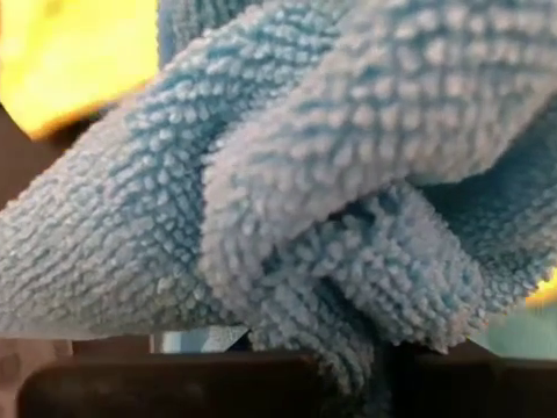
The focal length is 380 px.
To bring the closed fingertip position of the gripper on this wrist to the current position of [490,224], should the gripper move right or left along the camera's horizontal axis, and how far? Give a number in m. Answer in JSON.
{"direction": "right", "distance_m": 0.023}

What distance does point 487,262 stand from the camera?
0.072m

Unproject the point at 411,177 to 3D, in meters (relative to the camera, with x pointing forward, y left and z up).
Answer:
(0.062, -0.022, 0.005)

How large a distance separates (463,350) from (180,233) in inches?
2.09

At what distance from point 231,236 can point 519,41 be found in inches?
2.12

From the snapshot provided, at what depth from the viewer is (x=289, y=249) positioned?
0.065 metres

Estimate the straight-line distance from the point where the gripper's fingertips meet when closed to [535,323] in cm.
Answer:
24.0

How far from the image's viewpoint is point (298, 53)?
0.200ft

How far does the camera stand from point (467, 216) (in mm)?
73

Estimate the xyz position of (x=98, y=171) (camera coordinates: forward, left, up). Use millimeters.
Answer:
(70, 32, 7)

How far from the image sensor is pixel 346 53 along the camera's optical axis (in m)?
0.057

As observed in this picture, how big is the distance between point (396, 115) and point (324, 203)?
0.69 inches

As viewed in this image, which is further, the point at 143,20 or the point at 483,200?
the point at 143,20

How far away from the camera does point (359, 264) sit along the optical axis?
6.3cm

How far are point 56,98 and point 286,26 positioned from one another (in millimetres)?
321

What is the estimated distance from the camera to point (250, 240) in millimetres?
64

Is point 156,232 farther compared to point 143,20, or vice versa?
point 143,20

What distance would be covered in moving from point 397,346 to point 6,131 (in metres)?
0.401

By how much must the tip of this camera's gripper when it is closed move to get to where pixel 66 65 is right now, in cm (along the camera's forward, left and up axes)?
(21.0, 19.0, 13.6)

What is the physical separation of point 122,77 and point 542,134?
329 millimetres

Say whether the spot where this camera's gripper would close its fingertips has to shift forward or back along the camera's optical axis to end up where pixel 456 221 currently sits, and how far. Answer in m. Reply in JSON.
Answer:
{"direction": "back", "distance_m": 0.035}

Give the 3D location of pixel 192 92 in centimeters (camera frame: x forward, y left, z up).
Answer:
(6.5, 1.4, 2.0)

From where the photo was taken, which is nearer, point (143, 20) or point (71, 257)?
point (71, 257)

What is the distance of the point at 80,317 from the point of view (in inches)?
3.13

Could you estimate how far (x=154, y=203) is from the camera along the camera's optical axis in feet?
0.226
